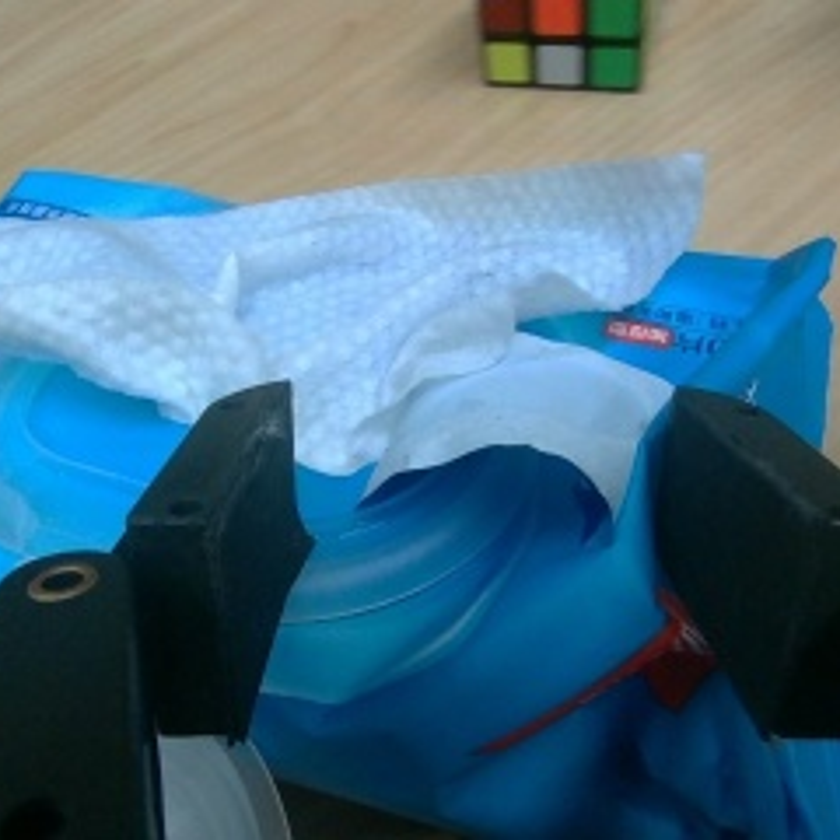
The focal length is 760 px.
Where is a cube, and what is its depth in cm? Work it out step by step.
Location: (554, 43)
Opposite edges: (484, 45), (642, 45)
Size in pixels = 642 - 484 = 158 px
Actual size ≈ 5.3 cm
Distance = focal length * actual size / size in pixels = 760 * 5.3 / 158 = 25.5 cm
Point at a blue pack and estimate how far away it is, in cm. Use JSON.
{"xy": [421, 705], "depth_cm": 10.5}
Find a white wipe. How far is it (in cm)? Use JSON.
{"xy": [155, 320], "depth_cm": 16.8}
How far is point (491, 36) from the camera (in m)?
0.263
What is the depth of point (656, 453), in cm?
10.0
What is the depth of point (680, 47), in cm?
27.2
